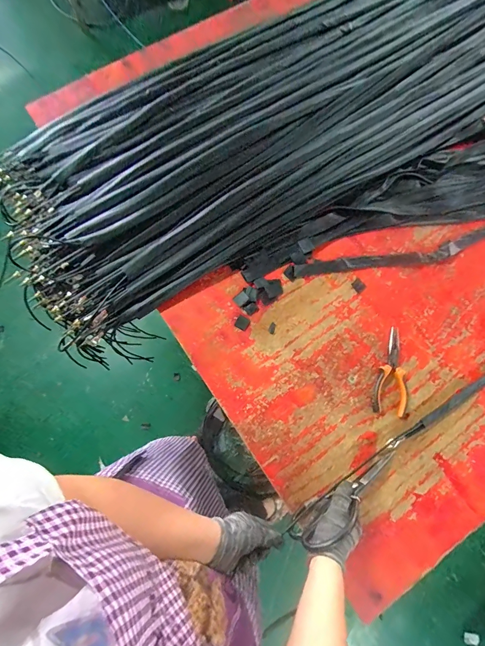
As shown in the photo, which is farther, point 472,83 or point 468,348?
point 472,83

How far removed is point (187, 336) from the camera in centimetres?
62.8

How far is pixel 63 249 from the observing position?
61.5cm

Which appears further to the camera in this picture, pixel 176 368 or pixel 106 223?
pixel 176 368

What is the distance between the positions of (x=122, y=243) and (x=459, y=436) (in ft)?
2.36

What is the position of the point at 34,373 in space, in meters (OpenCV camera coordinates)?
(-0.889, 0.217, 1.401)

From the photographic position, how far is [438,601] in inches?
47.63

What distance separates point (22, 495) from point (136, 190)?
0.55m

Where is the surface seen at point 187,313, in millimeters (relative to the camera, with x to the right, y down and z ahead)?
(-106, -18, 638)

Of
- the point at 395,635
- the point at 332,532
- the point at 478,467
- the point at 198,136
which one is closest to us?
the point at 332,532

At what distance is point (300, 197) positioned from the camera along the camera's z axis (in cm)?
67.9

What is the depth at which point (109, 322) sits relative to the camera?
0.61 meters

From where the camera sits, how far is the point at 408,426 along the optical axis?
1.965 feet

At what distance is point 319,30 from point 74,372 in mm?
1438

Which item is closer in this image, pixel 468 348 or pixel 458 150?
pixel 468 348

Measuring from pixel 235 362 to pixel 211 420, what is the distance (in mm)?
774

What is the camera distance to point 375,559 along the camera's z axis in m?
0.55

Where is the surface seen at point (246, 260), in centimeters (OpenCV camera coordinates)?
(0.8, -12.6, 66.0)

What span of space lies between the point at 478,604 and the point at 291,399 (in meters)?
1.34

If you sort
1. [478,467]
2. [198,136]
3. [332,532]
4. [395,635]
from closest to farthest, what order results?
[332,532] < [478,467] < [198,136] < [395,635]

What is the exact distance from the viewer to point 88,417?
4.516 feet

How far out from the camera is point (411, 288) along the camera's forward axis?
669 mm

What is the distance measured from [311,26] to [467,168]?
1.756ft
